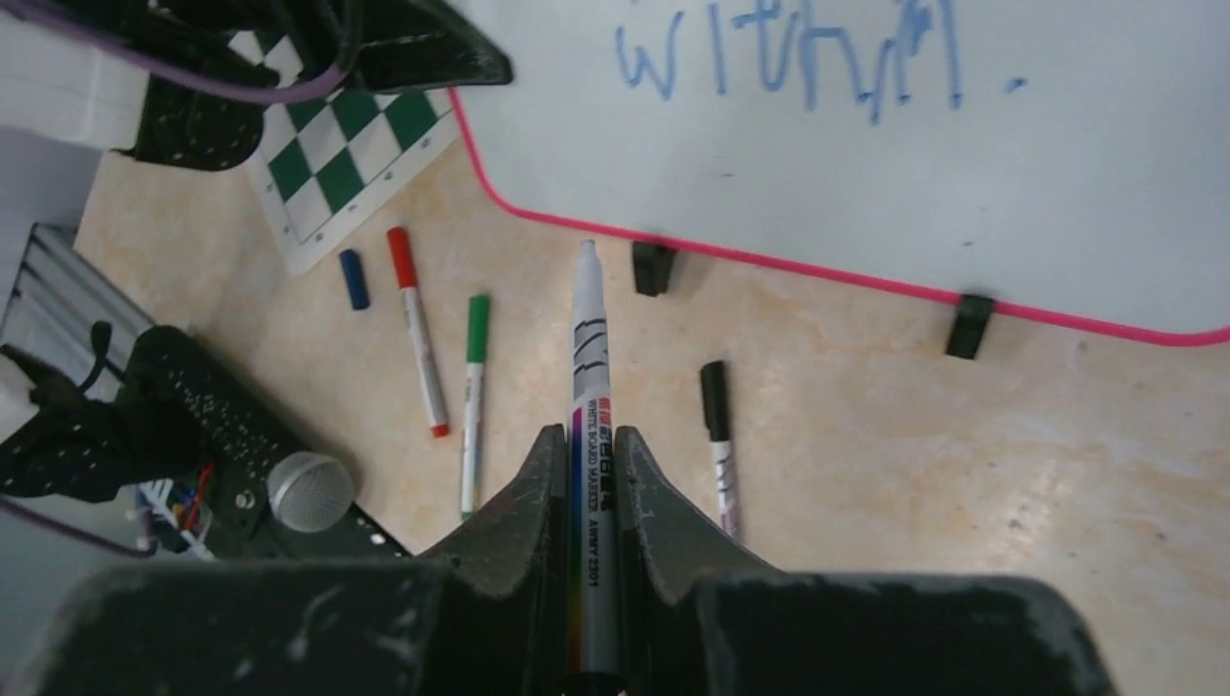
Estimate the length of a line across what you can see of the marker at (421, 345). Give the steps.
True size ~ 14.1 cm
Edges: (395, 227), (442, 435)
Size in the image = sqrt((442 - 395)**2 + (435 - 227)**2) = 213 px
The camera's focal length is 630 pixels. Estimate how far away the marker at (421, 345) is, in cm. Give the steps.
Depth = focal length * true size / size in the image = 630 * 14.1 / 213 = 41.7 cm
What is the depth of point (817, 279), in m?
0.314
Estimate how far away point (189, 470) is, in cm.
47.9
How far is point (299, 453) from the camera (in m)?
0.424
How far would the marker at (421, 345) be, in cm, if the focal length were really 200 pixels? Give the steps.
Depth = focal length * true size / size in the image = 200 * 14.1 / 213 = 13.2 cm
